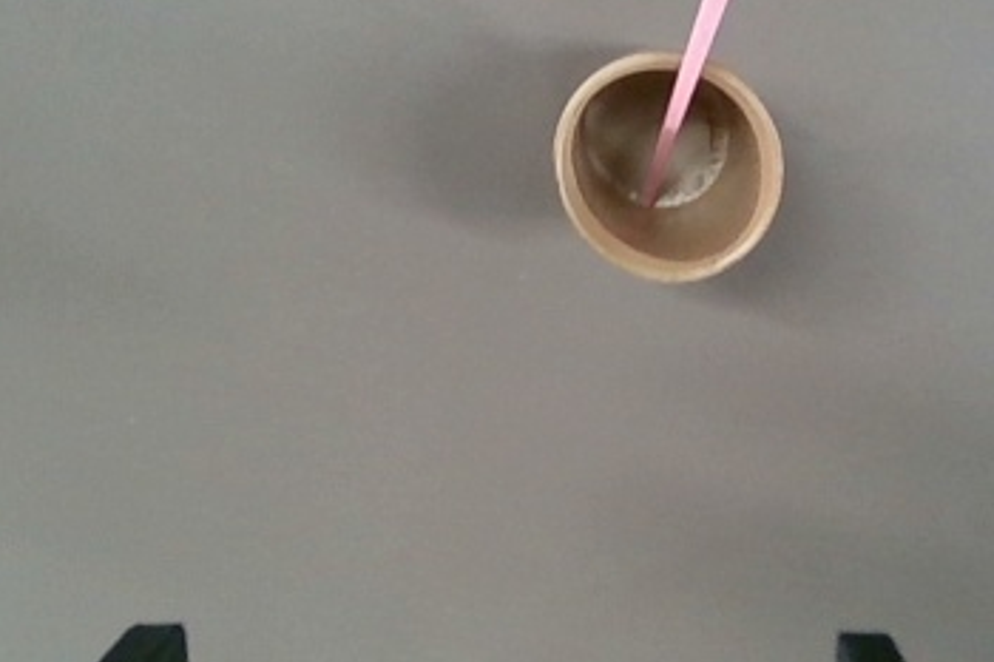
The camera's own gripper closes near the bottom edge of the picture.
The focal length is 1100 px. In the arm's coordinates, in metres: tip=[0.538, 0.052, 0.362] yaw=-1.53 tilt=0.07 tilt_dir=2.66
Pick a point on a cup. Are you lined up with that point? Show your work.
Cup: at (629, 237)
Spot straight below the gripper: (591, 246)
Offset right in the picture ≈ 0.017 m
Offset up in the picture ≈ 0.019 m
Picture right, in the arm's axes = (cos(yaw), sin(yaw)) = (cos(-1.53), sin(-1.53)) = (0.041, -0.999)
Picture up, in the arm's axes = (-sin(yaw), cos(yaw)) = (0.999, 0.041)
Move = offset right × picture right + offset up × picture up = 0.017 × (0.041, -0.999) + 0.019 × (0.999, 0.041) = (0.020, -0.016) m
Goal = tip + move = (0.538, 0.052) + (0.020, -0.016) = (0.558, 0.036) m
Distance to move = √(0.020² + (-0.016)²) = 0.026 m
Lined up (within 0.02 m)? 0.026 ≥ 0.02, so no
